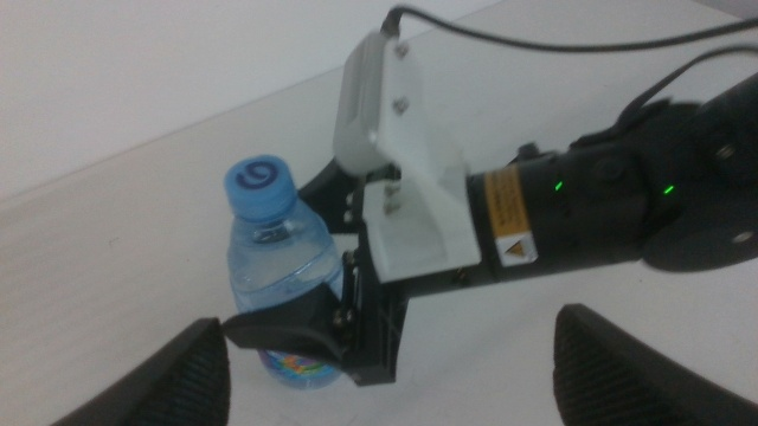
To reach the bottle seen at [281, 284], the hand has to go left.
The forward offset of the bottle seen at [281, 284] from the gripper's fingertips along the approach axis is 139 millimetres.
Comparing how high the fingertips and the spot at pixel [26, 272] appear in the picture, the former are lower.
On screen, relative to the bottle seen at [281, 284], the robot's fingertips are lower.
